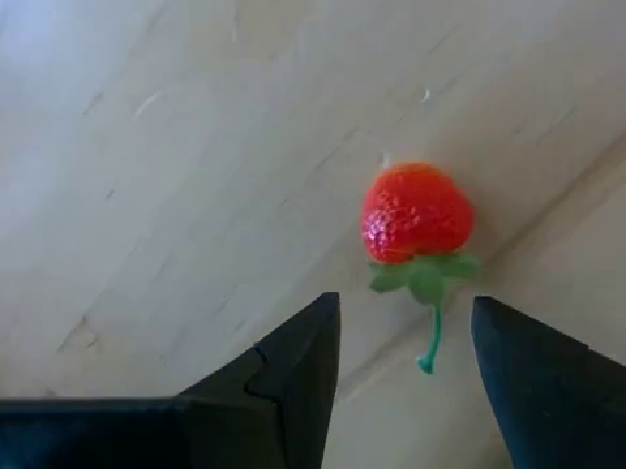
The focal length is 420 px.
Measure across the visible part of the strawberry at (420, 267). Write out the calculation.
Actual span ≈ 2.6 cm
Opposite edges: (374, 272), (476, 262)
Span in the image = √((476 - 374)² + (272 - 262)²) = 102 px
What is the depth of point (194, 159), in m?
0.116
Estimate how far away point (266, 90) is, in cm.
10.8
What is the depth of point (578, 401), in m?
0.061
